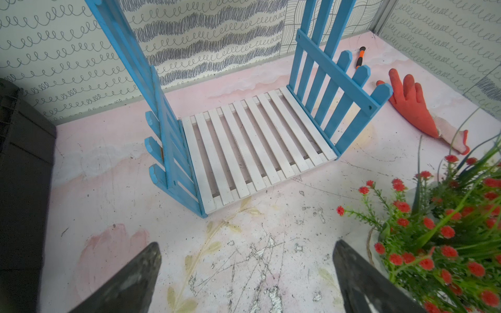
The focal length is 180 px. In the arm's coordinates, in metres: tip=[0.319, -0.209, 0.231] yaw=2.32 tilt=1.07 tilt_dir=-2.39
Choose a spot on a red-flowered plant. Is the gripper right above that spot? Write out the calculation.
Red-flowered plant: at (451, 218)
Where the gripper would land: (249, 270)
Offset right in the image: about 0.185 m
Offset up in the image: about 0.031 m
Image right, in the arm's axes = (cos(yaw), sin(yaw)) = (cos(2.32), sin(2.32)) = (-0.681, 0.732)
Image up, in the arm's axes = (-sin(yaw), cos(yaw)) = (-0.732, -0.681)
Move = offset right * image right + offset up * image up = 0.185 * (-0.681, 0.732) + 0.031 * (-0.732, -0.681) = (-0.149, 0.114) m
Target = tip + move = (0.319, -0.209) + (-0.149, 0.114) = (0.170, -0.095) m
Distance to move = sqrt((-0.149)^2 + 0.114^2) = 0.188 m
Lined up (within 0.02 m)? 0.188 >= 0.02, so no
